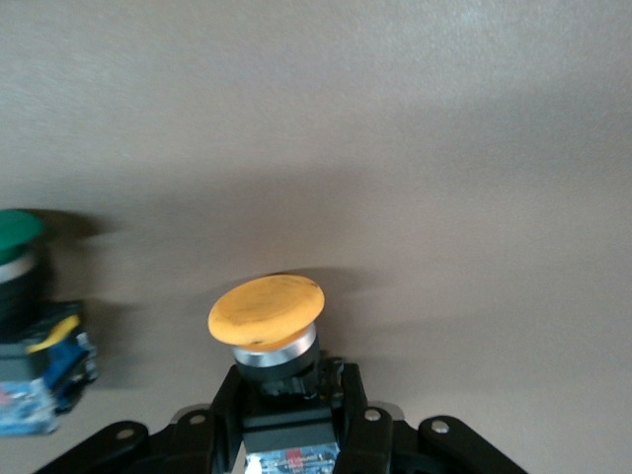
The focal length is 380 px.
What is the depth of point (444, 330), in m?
0.154
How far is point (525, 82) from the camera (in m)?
0.124
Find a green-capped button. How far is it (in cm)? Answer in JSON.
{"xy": [21, 226], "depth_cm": 12.9}
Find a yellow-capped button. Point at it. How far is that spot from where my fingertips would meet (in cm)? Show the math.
Where the fingertips would meet: pixel (295, 385), depth ≈ 16.4 cm
Yellow-capped button: pixel (264, 313), depth ≈ 12.2 cm
Forward = object depth - fingertip depth = 12.2 - 16.4 = -4.2 cm
Right of the fingertips ≈ -0.7 cm
Down from the fingertips ≈ -3.9 cm
Straight-line distance = √(forward² + right² + down²) = √((-4.2)² + (-0.7)² + (-3.9)²) = 5.8 cm
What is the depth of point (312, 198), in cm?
13.7
